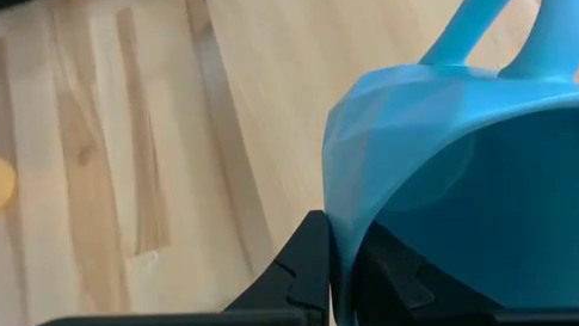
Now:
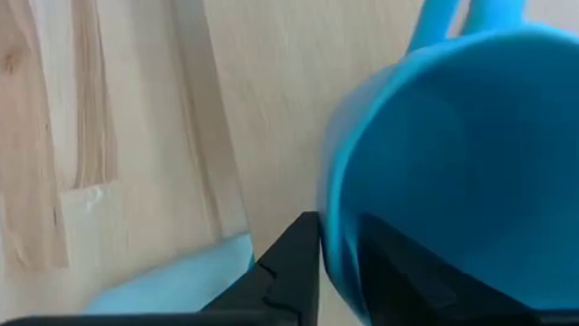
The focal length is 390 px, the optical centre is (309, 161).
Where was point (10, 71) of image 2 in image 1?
[83, 163]
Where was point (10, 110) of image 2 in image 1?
[83, 195]
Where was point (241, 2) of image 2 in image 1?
[264, 106]
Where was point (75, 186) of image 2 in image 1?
[137, 253]
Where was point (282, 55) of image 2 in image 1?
[297, 143]
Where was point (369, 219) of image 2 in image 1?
on the gripper
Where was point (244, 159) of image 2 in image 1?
[273, 224]
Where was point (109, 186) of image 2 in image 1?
[163, 251]
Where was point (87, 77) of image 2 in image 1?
[143, 164]
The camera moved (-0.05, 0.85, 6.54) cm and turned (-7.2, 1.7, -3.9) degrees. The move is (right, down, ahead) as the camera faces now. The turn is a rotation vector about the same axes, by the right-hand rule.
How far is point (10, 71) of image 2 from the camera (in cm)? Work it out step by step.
In image 1: (83, 163)
Lens distortion: small
With the camera's turn undone = (83, 163) rotated by (7.2, -1.7, 3.9) degrees = (67, 97)
Parallax in x = 67 - 10 = 57 px
Pixels from centre = 67 - 309 = -242 px
Depth = (focal length * move right - pixels from centre * move ahead) / parallax = (390 * (-0.05) - (-242) * 6.54) / 57 = (-19.5 - (-1582.68)) / 57 = 1563.18 / 57 = 27.4 cm
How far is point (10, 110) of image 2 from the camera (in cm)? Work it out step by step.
In image 1: (83, 195)
Lens distortion: small
With the camera's turn undone = (83, 195) rotated by (7.2, -1.7, 3.9) degrees = (67, 130)
Parallax in x = 67 - 10 = 57 px
Pixels from centre = 67 - 309 = -242 px
Depth = (focal length * move right - pixels from centre * move ahead) / parallax = (390 * (-0.05) - (-242) * 6.54) / 57 = (-19.5 - (-1582.68)) / 57 = 1563.18 / 57 = 27.4 cm
